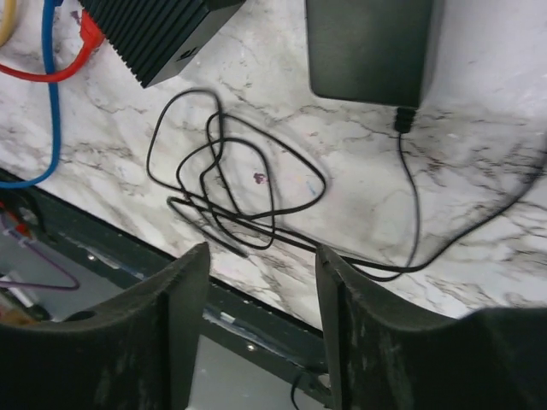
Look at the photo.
Q1. Who's closer to the camera, the point at (465,338) or the point at (151,336)?
A1. the point at (465,338)

Q2. Is the camera closer to the point at (112,390) than to the point at (261,108)? Return a boolean.
A2. true

Q3. Camera distance of the point at (18,191)? A rough figure will do.
A3. 0.42 m

Q4. 0.22 m — is the point at (407,30) closer than that to the camera? Return a boolean.
A4. true

